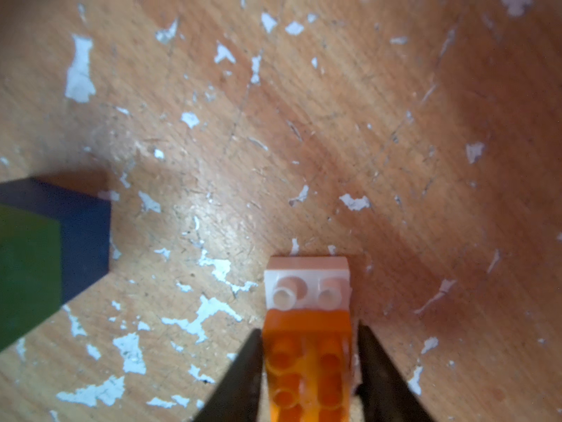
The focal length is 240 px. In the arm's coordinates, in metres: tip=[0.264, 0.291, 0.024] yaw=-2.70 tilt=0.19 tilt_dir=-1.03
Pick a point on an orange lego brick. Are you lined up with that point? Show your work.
Orange lego brick: at (309, 368)
Spot straight below the gripper: (312, 340)
Error right in the image ≈ -0.001 m
Error up in the image ≈ 0.000 m
Image right, in the arm's axes = (cos(yaw), sin(yaw)) = (cos(-2.70), sin(-2.70)) = (-0.904, -0.427)
Image up, in the arm's axes = (-sin(yaw), cos(yaw)) = (0.427, -0.904)
Move = error right × image right + error up × image up = -0.001 × (-0.904, -0.427) + 0.000 × (0.427, -0.904) = (0.001, 0.000) m
Target = tip + move = (0.264, 0.291) + (0.001, 0.000) = (0.265, 0.291) m
Length of the move = √(0.001² + 0.000²) = 0.001 m
Lined up (within 0.02 m)? 0.001 < 0.02, so yes
